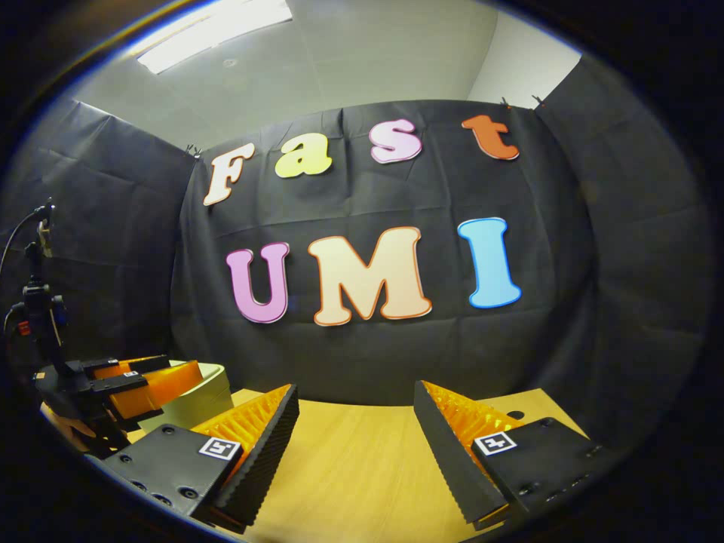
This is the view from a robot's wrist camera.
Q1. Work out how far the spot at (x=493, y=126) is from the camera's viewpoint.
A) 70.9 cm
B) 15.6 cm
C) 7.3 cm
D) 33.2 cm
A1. A) 70.9 cm

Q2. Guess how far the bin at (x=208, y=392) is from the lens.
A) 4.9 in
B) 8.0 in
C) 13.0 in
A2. C) 13.0 in

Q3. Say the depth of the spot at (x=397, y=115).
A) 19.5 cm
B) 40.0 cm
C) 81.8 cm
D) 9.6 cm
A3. C) 81.8 cm

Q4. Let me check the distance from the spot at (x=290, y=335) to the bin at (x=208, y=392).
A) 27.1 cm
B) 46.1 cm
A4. B) 46.1 cm

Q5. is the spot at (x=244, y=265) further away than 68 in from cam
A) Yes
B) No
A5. B) No

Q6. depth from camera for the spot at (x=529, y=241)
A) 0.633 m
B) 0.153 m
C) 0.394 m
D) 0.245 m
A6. A) 0.633 m

